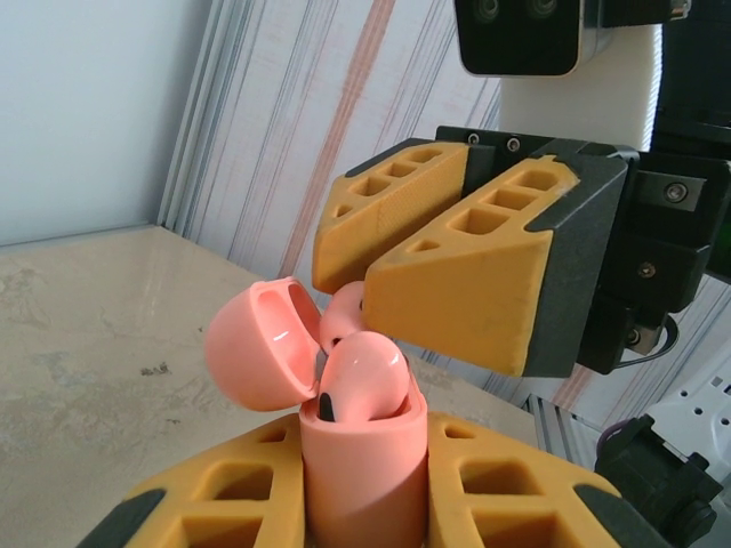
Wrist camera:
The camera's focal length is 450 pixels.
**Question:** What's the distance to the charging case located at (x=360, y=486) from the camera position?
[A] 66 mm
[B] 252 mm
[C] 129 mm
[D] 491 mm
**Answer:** [A] 66 mm

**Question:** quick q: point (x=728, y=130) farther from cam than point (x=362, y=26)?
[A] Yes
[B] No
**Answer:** [B] No

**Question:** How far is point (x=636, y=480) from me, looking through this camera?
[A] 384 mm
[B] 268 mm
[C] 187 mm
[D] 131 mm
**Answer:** [A] 384 mm

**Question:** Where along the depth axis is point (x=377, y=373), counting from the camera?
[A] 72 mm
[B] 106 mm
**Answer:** [A] 72 mm

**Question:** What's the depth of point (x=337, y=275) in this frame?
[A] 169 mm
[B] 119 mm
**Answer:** [B] 119 mm

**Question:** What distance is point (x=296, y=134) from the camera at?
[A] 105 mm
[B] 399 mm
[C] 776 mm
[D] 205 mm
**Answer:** [C] 776 mm

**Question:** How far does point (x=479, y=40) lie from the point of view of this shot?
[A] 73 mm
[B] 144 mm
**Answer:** [B] 144 mm

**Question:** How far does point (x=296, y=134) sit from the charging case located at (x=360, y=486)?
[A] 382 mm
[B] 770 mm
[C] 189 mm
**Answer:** [B] 770 mm

